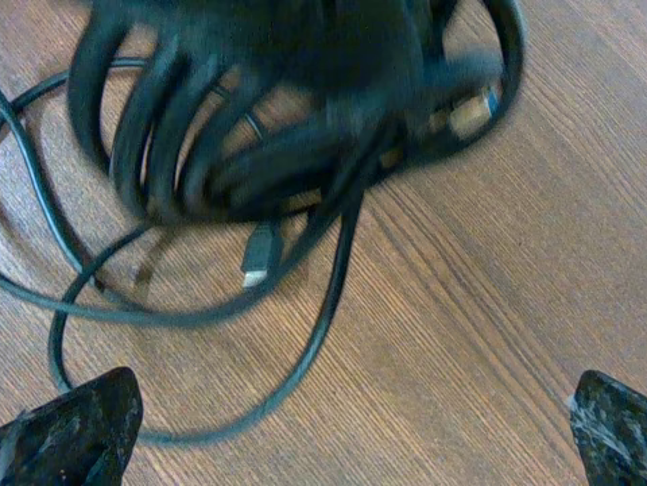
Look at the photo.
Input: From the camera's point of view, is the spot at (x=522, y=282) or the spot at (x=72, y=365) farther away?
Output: The spot at (x=522, y=282)
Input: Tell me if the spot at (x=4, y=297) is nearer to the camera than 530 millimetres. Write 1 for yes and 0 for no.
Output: 1
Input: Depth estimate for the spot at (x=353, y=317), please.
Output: Roughly 258 millimetres
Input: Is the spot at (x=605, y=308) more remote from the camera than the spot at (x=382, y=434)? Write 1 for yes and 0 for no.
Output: 1
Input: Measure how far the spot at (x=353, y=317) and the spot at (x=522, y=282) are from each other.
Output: Roughly 116 millimetres
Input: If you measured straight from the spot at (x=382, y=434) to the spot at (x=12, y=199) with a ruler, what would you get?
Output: Roughly 242 millimetres
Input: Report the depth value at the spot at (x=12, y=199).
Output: Roughly 252 millimetres
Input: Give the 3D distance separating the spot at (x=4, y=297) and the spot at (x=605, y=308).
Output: Roughly 359 millimetres
